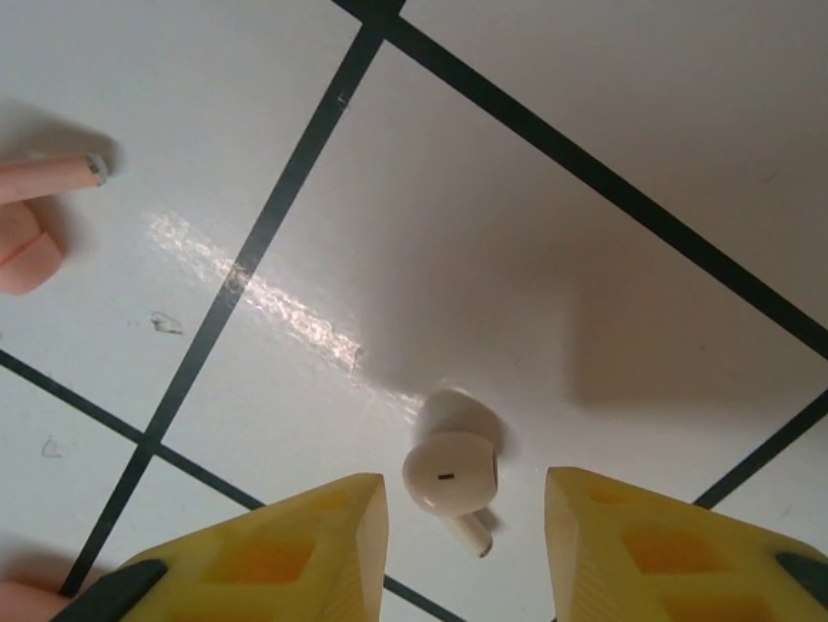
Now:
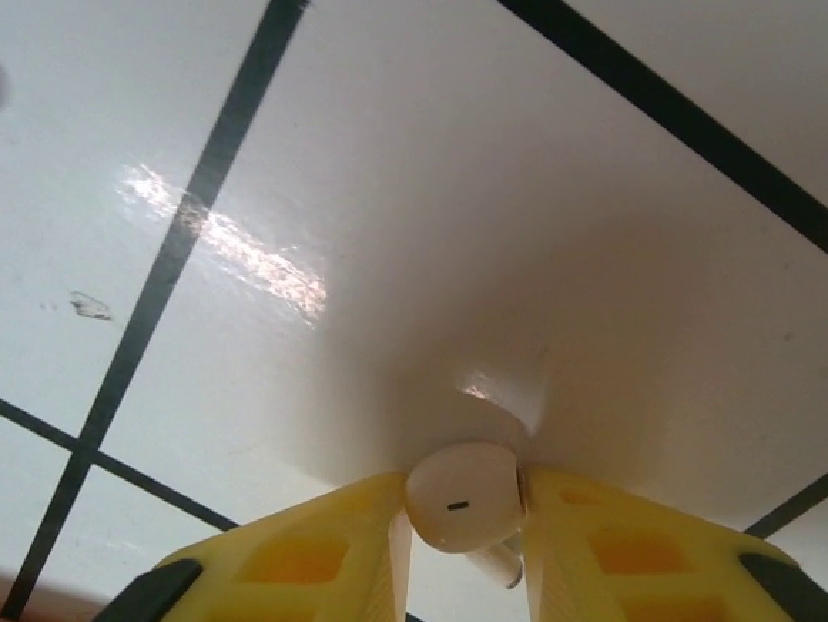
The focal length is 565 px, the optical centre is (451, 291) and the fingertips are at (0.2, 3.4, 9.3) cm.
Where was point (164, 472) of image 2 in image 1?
[212, 462]
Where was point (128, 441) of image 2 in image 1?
[186, 435]
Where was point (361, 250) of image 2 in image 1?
[376, 280]
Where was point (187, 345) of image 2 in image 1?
[240, 355]
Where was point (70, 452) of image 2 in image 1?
[136, 445]
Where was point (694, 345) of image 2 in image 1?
[630, 355]
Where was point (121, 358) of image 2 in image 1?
[186, 366]
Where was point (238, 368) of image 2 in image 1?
[278, 373]
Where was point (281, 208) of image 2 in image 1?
[319, 249]
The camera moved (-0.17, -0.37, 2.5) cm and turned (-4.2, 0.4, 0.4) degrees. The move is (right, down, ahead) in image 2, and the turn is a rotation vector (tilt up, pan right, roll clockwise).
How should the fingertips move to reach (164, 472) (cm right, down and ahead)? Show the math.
Same point in image 1: (212, 462)
Lens distortion: small
Corrected for the turn = (212, 462) rotated by (4.2, -0.4, -0.4) degrees = (213, 420)
Parallax in y = 420 - 472 = -52 px
Pixels from centre = 420 - 291 = 129 px
Depth = (focal length * move down - pixels from centre * move ahead) / parallax = (565 * (-0.37) - 129 * 2.5) / (-52) = (-209.05 - 322.5) / (-52) = -531.55 / (-52) = 10.2 cm
Right of the camera = (x - centre x) * depth / focal length = (164 - 451) * 10.2 / 565 = -5.2 cm
Down from the camera = (y - centre y) * depth / focal length = (472 - 291) * 10.2 / 565 = 3.3 cm
From the fingertips = (right, down, depth) - fingertips = (-5.2, 3.3, 10.2) - (0.2, 3.4, 9.3) = (-5.4, -0.1, 0.9) cm
Is that point where the fingertips would close? no
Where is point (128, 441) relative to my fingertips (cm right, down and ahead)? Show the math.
Same point in image 1: (186, 435)
Lens distortion: small
Corrected for the turn = (186, 435) rotated by (4.2, -0.4, -0.4) degrees = (186, 394)
Parallax in x = 186 - 128 = 58 px
Pixels from centre = 186 - 451 = -265 px
Depth = (focal length * move right - pixels from centre * move ahead) / parallax = (565 * (-0.17) - (-265) * 2.5) / 58 = (-96.05 - (-662.5)) / 58 = 566.45 / 58 = 9.8 cm
Right of the camera = (x - centre x) * depth / focal length = (128 - 451) * 9.8 / 565 = -5.6 cm
Down from the camera = (y - centre y) * depth / focal length = (441 - 291) * 9.8 / 565 = 2.6 cm
From the fingertips = (right, down, depth) - fingertips = (-5.6, 2.6, 9.8) - (0.2, 3.4, 9.3) = (-5.8, -0.8, 0.5) cm
Is that point where the fingertips would close? no
